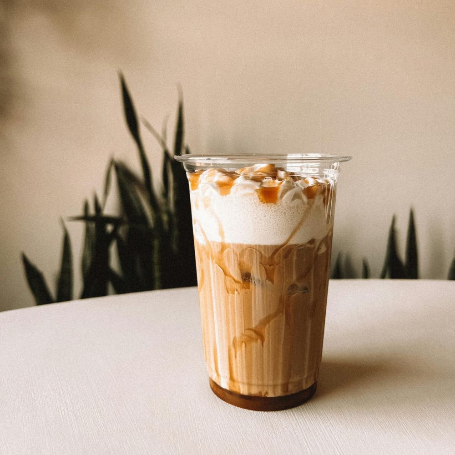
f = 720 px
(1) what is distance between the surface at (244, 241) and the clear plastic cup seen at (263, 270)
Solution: 1.9 cm
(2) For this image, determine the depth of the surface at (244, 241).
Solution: 38.6 cm
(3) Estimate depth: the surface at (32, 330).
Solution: 52.7 cm
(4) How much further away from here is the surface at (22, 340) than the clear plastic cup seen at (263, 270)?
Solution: 11.9 cm
